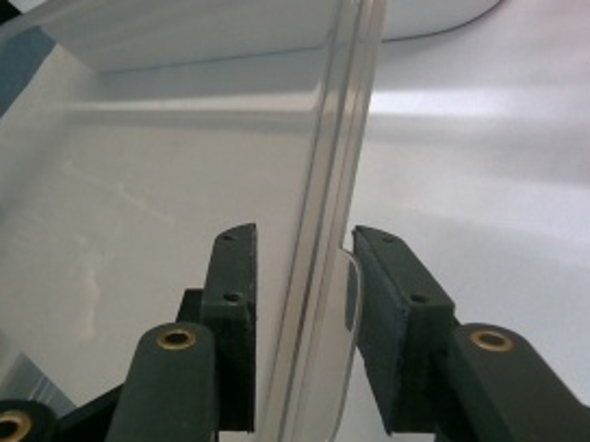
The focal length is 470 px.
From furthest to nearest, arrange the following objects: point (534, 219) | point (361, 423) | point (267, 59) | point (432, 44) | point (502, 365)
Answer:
point (267, 59) → point (432, 44) → point (534, 219) → point (361, 423) → point (502, 365)

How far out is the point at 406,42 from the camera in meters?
0.189

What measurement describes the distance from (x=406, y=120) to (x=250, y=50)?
3.90 inches

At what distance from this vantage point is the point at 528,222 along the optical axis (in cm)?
13.2

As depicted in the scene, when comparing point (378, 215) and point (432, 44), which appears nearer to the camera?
point (378, 215)

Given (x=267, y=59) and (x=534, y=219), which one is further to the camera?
(x=267, y=59)

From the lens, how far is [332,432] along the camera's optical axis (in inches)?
4.02

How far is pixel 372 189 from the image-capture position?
0.532ft

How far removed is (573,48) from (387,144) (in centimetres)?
6.2

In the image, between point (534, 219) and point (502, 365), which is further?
point (534, 219)

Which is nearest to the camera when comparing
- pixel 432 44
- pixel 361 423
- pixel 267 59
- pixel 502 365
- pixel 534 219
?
pixel 502 365

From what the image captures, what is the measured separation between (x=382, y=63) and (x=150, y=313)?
0.135 meters

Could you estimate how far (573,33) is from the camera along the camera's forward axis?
0.155 m

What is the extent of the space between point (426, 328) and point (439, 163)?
0.294ft

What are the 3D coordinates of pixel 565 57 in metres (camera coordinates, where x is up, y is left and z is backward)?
(0.050, -0.083, -0.152)

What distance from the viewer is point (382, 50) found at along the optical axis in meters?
0.194

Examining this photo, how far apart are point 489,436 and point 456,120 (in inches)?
4.81

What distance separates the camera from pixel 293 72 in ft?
0.699

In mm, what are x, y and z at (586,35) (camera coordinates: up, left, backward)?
(57, -90, -153)

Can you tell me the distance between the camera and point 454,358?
2.75 inches

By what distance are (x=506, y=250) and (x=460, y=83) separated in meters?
0.066

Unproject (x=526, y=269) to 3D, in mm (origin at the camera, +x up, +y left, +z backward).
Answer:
(-13, -60, -125)

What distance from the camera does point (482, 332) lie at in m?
0.073
